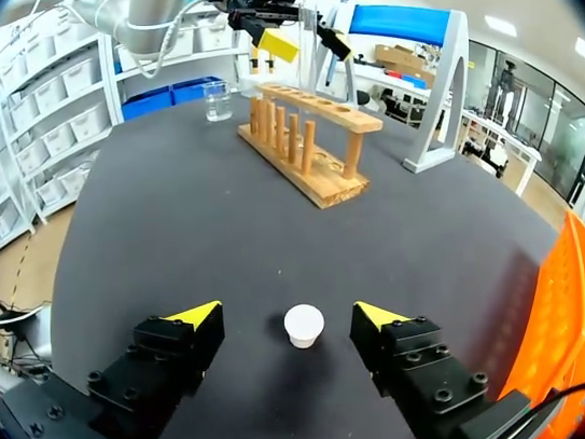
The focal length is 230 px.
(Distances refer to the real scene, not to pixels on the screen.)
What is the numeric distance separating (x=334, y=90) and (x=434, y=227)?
9.951 feet

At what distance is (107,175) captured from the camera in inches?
11.24

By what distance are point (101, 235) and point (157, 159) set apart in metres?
0.173

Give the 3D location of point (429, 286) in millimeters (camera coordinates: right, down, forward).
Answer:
(112, 54, 157)

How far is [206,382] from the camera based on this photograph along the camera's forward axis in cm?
10.4

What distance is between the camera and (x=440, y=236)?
0.198 meters

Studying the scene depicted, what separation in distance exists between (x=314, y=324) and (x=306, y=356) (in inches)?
1.15

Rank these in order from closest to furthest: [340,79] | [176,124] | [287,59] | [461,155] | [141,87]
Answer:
[287,59] < [461,155] < [176,124] < [141,87] < [340,79]

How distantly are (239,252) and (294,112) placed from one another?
405mm

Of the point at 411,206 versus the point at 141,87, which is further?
the point at 141,87

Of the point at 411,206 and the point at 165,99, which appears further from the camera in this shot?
the point at 165,99

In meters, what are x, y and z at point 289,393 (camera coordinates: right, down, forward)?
(-0.001, 0.100, 0.103)

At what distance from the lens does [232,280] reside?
16.2 centimetres

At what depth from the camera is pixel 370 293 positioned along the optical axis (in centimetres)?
15.5

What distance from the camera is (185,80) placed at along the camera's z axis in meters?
1.791

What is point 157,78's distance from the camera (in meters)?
1.613

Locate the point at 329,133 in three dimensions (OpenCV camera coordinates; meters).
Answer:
(0.065, -0.154, 0.383)

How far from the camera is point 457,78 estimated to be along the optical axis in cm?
24.0

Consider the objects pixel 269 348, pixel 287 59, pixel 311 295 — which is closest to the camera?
pixel 269 348

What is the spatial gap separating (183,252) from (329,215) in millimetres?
139

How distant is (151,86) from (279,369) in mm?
2476

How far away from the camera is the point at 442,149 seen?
344 mm

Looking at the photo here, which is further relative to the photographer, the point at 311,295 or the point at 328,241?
the point at 328,241
